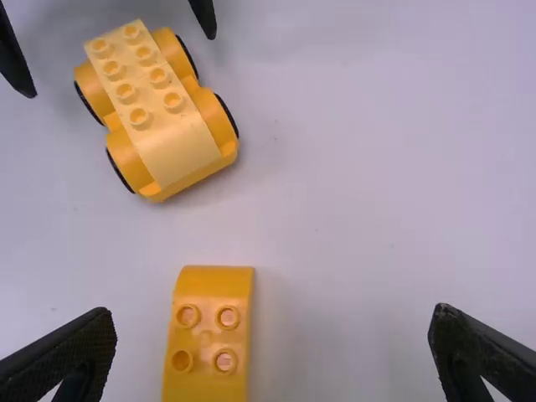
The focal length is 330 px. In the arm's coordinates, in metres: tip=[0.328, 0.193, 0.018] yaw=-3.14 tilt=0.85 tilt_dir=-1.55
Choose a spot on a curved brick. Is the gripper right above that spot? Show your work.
Curved brick: at (210, 336)
Going straight down, the gripper lands at: (274, 331)
Gap right in the image ≈ -0.024 m
Gap up in the image ≈ -0.002 m
Image right, in the arm's axes = (cos(yaw), sin(yaw)) = (cos(-3.14), sin(-3.14)) = (-1.000, -0.002)
Image up, in the arm's axes = (-sin(yaw), cos(yaw)) = (0.002, -1.000)
Move = gap right × image right + gap up × image up = -0.024 × (-1.000, -0.002) + (-0.002) × (0.002, -1.000) = (0.024, 0.002) m
Goal = tip + move = (0.328, 0.193) + (0.024, 0.002) = (0.352, 0.195) m
Length of the move = √(0.024² + 0.002²) = 0.024 m
Lined up (within 0.02 m)? 0.024 ≥ 0.02, so no
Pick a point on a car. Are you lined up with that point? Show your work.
Car: at (155, 113)
Going straight down, the gripper lands at: (274, 331)
Gap right in the image ≈ -0.051 m
Gap up in the image ≈ 0.089 m
Image right, in the arm's axes = (cos(yaw), sin(yaw)) = (cos(-3.14), sin(-3.14)) = (-1.000, -0.002)
Image up, in the arm's axes = (-sin(yaw), cos(yaw)) = (0.002, -1.000)
Move = gap right × image right + gap up × image up = -0.051 × (-1.000, -0.002) + 0.089 × (0.002, -1.000) = (0.051, -0.089) m
Goal = tip + move = (0.328, 0.193) + (0.051, -0.089) = (0.379, 0.104) m
Length of the move = √(0.051² + (-0.089)²) = 0.103 m
Lined up (within 0.02 m)? 0.103 ≥ 0.02, so no
